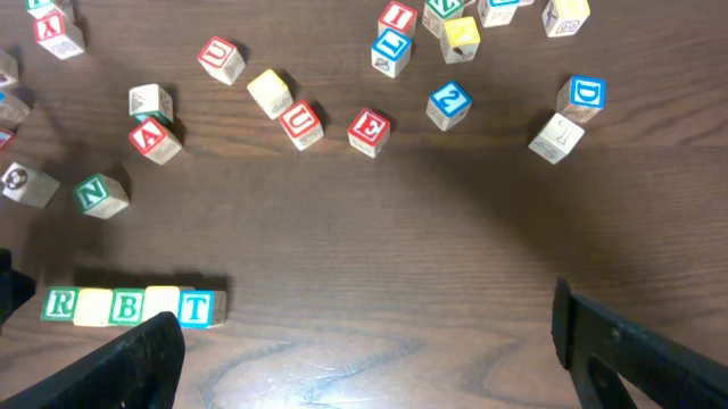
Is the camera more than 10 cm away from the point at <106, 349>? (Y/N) N
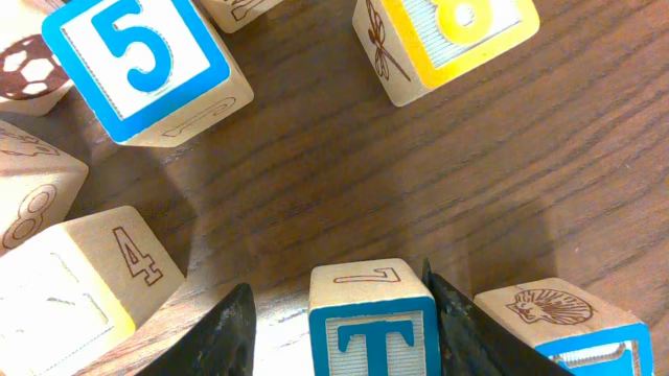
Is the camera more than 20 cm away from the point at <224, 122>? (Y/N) N
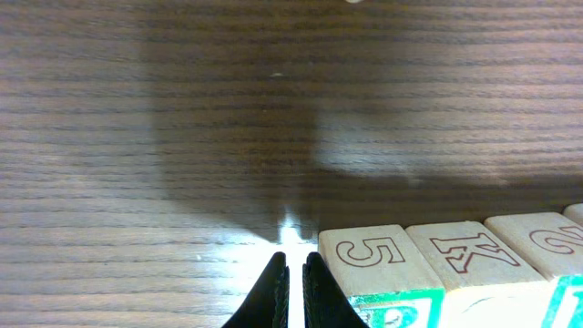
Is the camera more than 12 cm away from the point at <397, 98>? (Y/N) N
